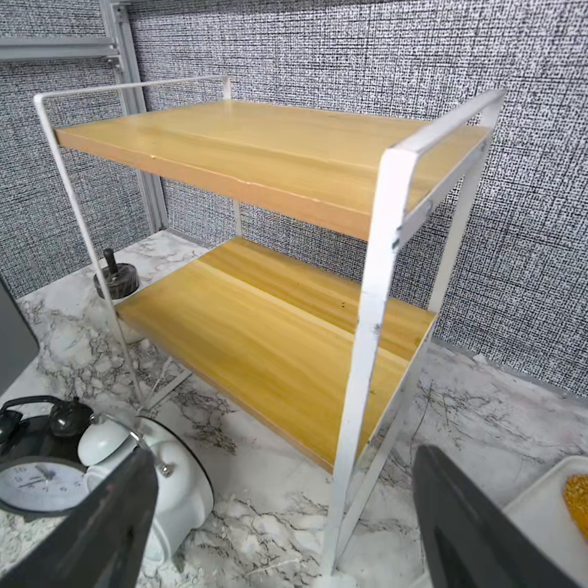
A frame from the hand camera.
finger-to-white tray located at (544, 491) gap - 0.426 m
